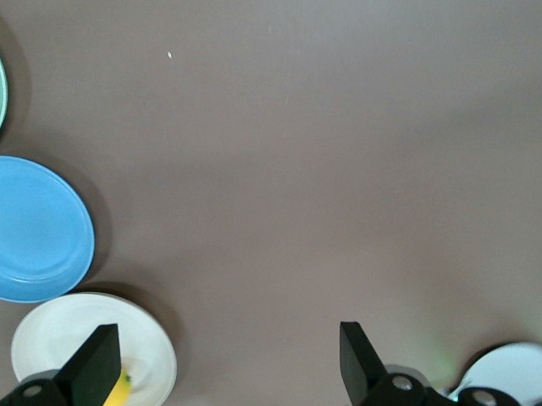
If the lemon seen at (115,405) were shoved to the right across the picture, would it head toward the edge or the middle?
[A] the edge
[B] the middle
B
If this photo were rotated 180 degrees, would the lemon seen at (115,405) end up left of centre?
[A] no
[B] yes
A
